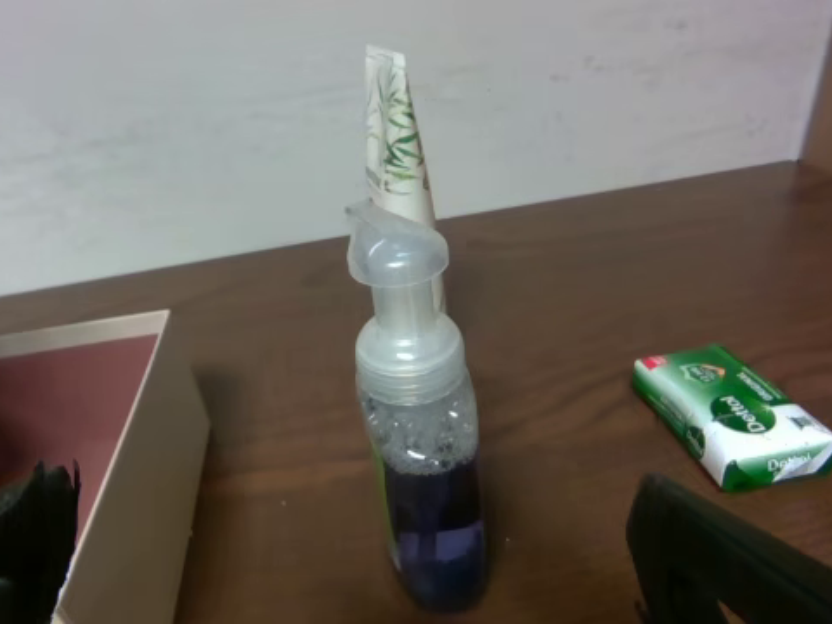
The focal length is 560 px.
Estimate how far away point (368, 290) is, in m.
0.509
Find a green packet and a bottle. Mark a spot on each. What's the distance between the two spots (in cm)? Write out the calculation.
Green packet: pixel (758, 442), depth ≈ 27.2 cm
Bottle: pixel (411, 366), depth ≈ 19.3 cm
Gap in the image plane ≈ 18.4 cm
Depth gap = 27.2 − 19.3 = 7.9 cm
Straight-line distance = √(gap in the image plane² + depth gap²) = √(18.4² + 7.9²) = 20.0 cm
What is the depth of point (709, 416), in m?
0.289
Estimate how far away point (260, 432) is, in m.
0.368
